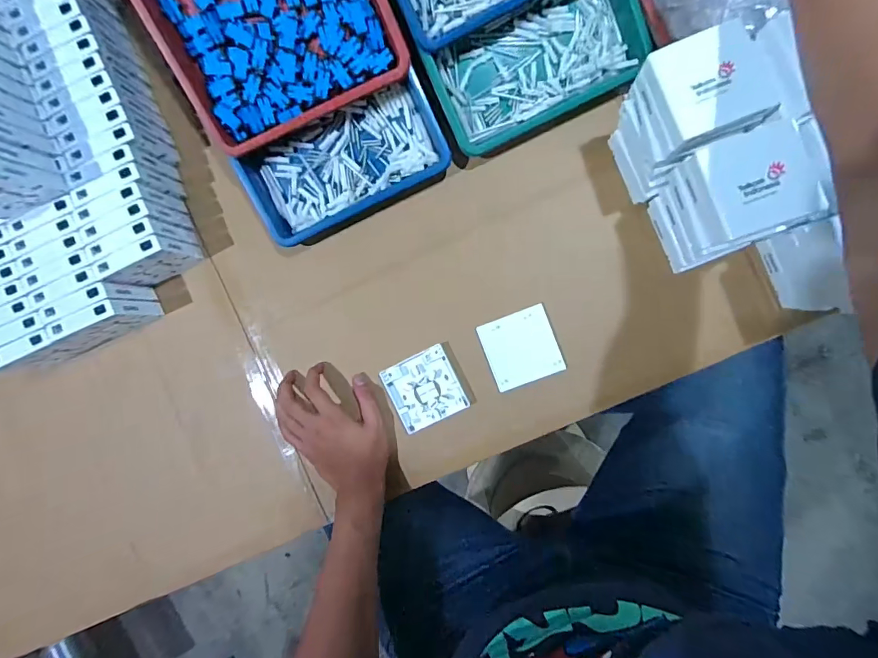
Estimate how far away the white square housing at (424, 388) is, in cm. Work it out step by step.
Edges: (393, 406), (458, 374)
Physical size ≈ 9.2 cm
Size in the image = √((458 − 393)² + (406 − 374)²) = 72 px
Focal length ≈ 450 px
Distance from the camera = focal length × physical size ÷ size in the image = 450 × 9.2 ÷ 72 = 57.5 cm
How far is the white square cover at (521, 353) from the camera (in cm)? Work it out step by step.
Edges: (487, 361), (555, 335)
Physical size ≈ 9.0 cm
Size in the image = √((555 − 487)² + (361 − 335)²) = 73 px
Distance from the camera = focal length × physical size ÷ size in the image = 450 × 9.0 ÷ 73 = 55.5 cm
